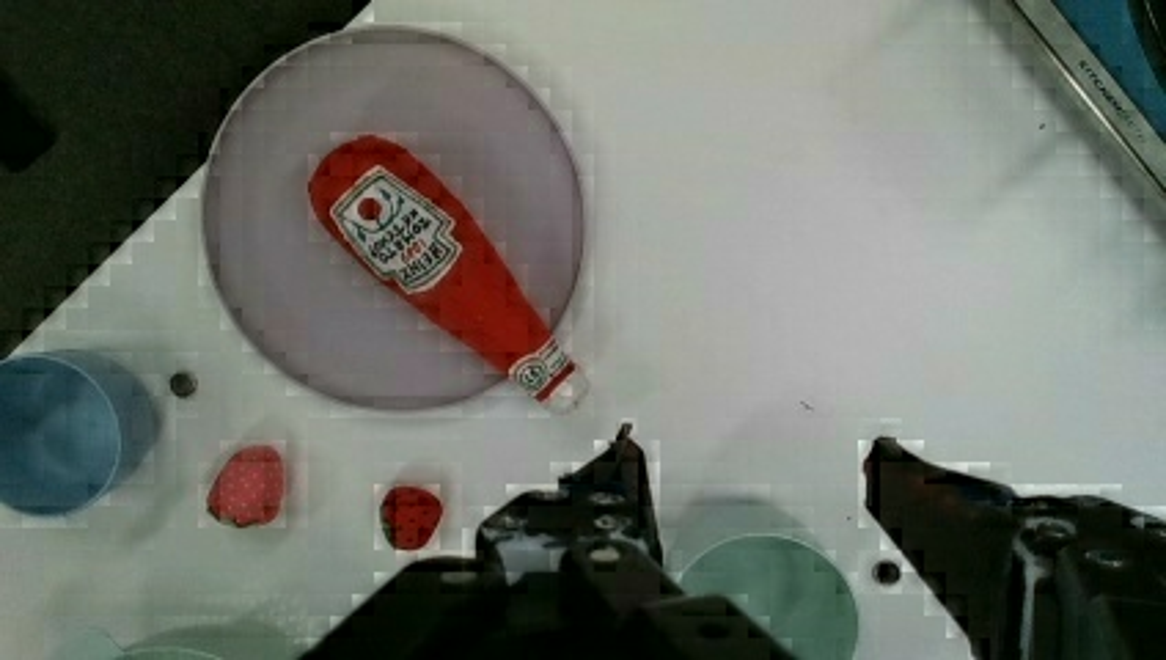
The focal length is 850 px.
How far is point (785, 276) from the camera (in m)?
0.57
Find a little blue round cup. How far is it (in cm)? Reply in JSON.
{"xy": [53, 427], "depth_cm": 53.8}
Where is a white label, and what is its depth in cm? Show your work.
Location: (427, 270)
Endpoints: (355, 187), (440, 273)
Span in the image = √((440 − 355)² + (273 − 187)²) = 121 px
Actual span ≈ 7.2 cm
Distance from the camera = focal length × actual span ÷ span in the image = 850 × 7.2 ÷ 121 = 50.6 cm
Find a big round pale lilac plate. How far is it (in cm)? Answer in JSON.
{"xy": [276, 317], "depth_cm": 54.9}
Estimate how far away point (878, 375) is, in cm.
57.6
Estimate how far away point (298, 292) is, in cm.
55.2
